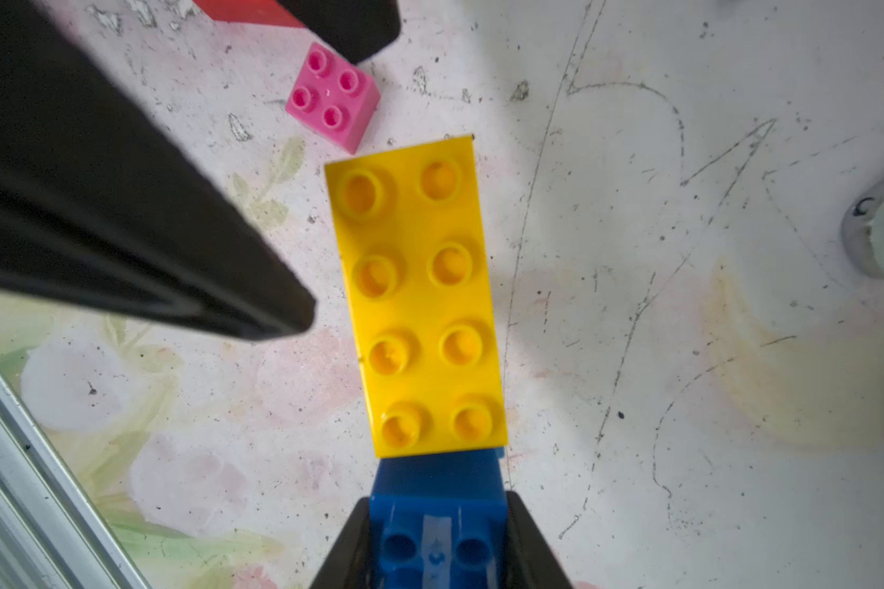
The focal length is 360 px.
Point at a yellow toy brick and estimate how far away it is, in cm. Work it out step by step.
Pixel: (402, 195)
Edge pixels: (350, 309), (489, 290)
Size in pixels = √((489 - 350)² + (309 - 290)²) = 140 px
Physical size ≈ 3.0 cm
Depth = focal length × physical size / size in pixels = 360 × 3.0 / 140 = 7.7 cm
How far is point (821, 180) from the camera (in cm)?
17.6
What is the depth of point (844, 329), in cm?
18.6
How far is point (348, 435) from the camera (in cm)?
21.1
